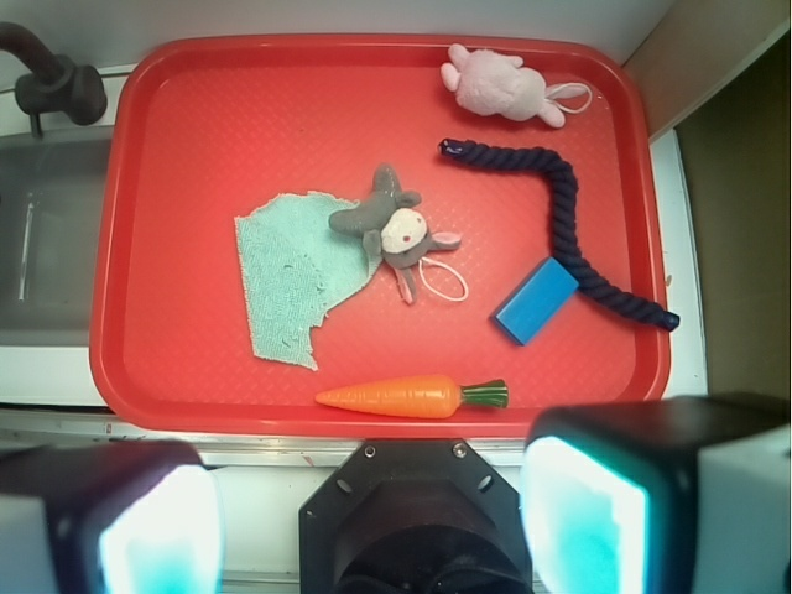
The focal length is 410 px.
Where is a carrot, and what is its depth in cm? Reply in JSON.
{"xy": [408, 396], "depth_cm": 26.8}
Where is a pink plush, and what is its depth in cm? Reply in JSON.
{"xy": [501, 86], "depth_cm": 28.2}
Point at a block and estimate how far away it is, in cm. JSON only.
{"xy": [535, 301], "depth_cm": 28.5}
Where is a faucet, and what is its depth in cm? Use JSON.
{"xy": [55, 81], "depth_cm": 27.1}
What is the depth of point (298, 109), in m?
0.311
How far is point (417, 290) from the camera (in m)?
0.297
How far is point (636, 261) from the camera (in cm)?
30.0
